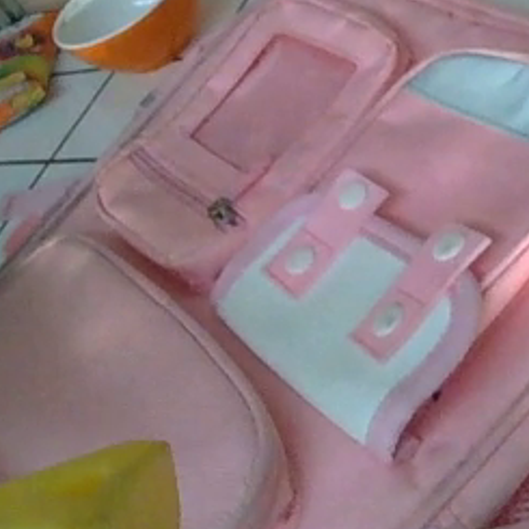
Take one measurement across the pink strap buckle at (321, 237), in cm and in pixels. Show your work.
Physical size ≈ 5.5 cm
Opposite edges: (283, 287), (367, 180)
Size in the image = sqrt((367 - 283)^2 + (287 - 180)^2) = 136 px
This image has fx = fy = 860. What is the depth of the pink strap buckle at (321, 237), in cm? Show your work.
Distance from the camera = focal length * physical size / size in the image = 860 * 5.5 / 136 = 34.8 cm
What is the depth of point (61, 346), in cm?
35.5
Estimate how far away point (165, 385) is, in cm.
31.4
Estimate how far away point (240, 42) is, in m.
0.47
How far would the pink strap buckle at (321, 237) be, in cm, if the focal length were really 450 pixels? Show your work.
Distance from the camera = focal length * physical size / size in the image = 450 * 5.5 / 136 = 18.2 cm
